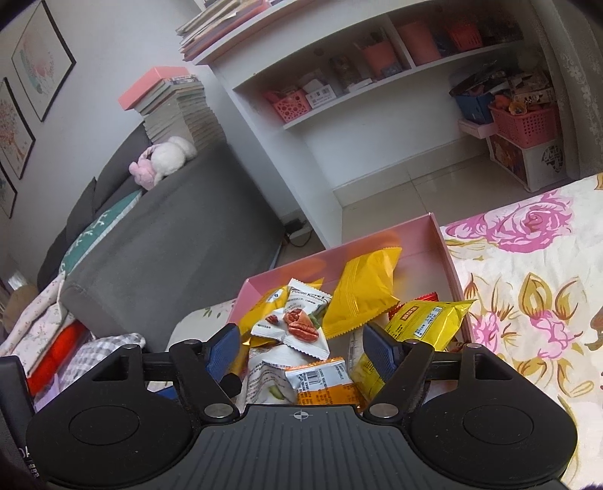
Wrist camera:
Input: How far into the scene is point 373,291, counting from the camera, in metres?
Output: It's 0.224 m away.
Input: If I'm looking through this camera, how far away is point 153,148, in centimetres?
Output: That's 83.3 cm.
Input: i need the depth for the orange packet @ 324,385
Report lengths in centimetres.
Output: It's roughly 18.7 cm from the lens.
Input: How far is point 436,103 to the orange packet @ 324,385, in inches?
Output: Just about 44.6 in.
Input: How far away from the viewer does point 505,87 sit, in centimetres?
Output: Estimated at 55.7 cm.
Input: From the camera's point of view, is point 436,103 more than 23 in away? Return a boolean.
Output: true
